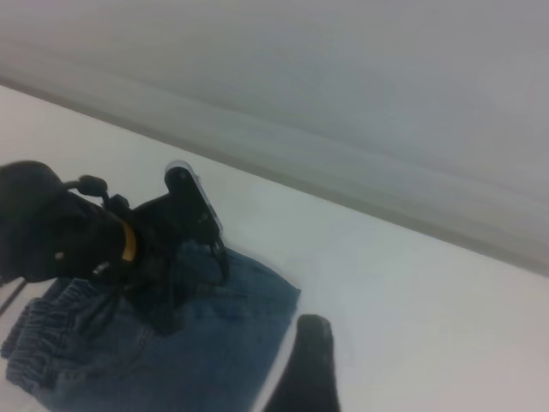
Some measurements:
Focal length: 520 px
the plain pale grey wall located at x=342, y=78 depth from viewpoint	24 in
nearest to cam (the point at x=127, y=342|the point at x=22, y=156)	The point at x=127, y=342
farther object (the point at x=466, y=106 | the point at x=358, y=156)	The point at x=358, y=156
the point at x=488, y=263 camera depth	26 in
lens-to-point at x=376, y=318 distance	25 in
